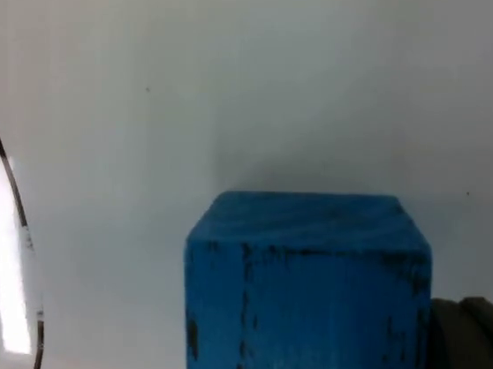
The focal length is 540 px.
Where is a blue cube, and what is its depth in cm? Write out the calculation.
Pixel: (307, 285)
Endpoints: (185, 290), (429, 290)
Apparent size = 429 − 185 = 244 px
Physical size ≈ 4.7 cm
Depth = focal length × physical size / apparent size = 540 × 4.7 / 244 = 10.4 cm
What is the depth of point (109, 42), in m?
0.15
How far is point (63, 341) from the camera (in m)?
0.17
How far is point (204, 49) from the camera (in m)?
0.15
